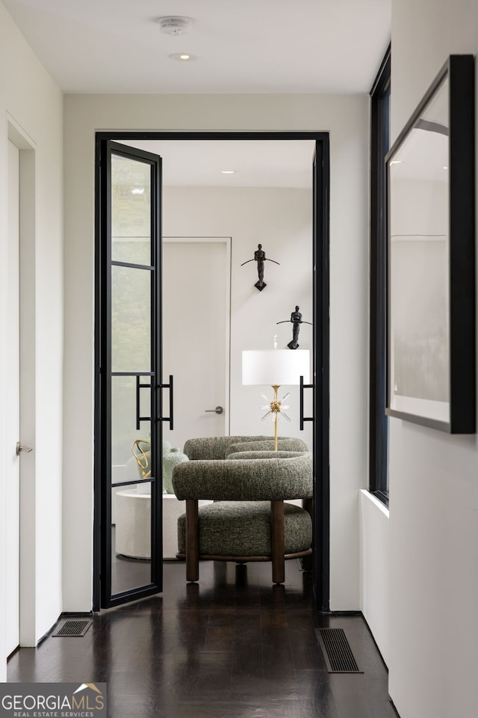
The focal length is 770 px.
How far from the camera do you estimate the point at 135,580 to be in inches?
166

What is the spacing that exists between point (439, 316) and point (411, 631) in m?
1.12

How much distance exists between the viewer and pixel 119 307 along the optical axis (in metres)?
4.18

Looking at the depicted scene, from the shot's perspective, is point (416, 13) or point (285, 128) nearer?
point (416, 13)

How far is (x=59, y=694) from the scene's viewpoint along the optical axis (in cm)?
294

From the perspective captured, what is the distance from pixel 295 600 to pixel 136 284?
1.95m

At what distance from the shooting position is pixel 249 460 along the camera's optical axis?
178 inches

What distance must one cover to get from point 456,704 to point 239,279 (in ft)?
15.8

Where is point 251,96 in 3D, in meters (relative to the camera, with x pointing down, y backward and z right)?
(-1.37, -4.04, 0.06)

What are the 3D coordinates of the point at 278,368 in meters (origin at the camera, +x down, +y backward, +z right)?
(0.06, -5.23, 0.27)

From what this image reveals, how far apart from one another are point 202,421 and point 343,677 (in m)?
3.59

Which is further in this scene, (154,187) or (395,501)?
(154,187)

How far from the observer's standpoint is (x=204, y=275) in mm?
6551

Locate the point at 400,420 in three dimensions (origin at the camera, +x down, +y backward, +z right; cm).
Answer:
(22, -271, 57)

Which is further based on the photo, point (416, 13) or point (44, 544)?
point (44, 544)

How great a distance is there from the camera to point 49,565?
3768 mm

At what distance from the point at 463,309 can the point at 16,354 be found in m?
2.22

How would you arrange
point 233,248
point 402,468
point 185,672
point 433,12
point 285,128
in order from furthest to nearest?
1. point 233,248
2. point 285,128
3. point 185,672
4. point 402,468
5. point 433,12

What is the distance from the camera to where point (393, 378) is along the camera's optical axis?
8.61 feet

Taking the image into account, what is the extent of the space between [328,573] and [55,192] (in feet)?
7.88

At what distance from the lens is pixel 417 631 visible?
7.94 feet

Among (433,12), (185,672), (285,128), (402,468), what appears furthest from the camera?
(285,128)

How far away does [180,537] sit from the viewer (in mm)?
4727
